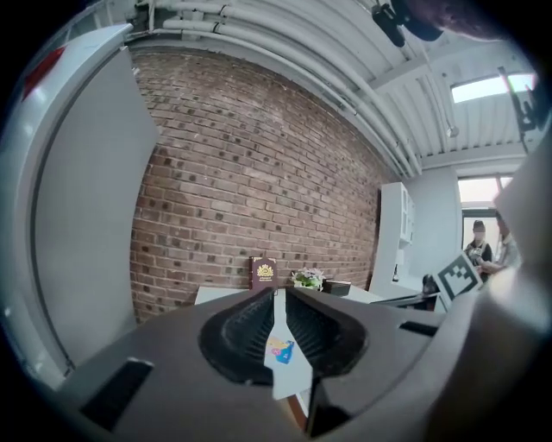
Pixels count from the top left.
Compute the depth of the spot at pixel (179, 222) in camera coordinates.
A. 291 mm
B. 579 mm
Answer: B
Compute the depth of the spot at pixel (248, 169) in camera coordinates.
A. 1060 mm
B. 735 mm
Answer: B
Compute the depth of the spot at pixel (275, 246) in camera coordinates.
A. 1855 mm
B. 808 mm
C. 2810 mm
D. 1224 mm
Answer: B
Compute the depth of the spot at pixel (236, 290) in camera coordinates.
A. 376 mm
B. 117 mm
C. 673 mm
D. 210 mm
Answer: C
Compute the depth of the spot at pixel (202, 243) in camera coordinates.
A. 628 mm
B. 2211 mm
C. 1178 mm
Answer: A
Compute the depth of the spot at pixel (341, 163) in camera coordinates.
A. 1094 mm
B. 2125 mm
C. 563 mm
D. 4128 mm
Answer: A
